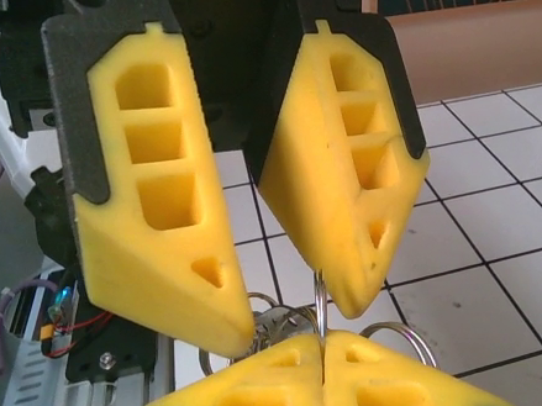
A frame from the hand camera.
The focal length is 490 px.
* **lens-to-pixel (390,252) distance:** 0.105 m
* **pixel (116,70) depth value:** 0.095 m
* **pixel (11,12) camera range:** 0.122 m
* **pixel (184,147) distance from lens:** 0.097 m
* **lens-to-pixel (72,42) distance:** 0.095 m
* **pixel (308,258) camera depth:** 0.125 m
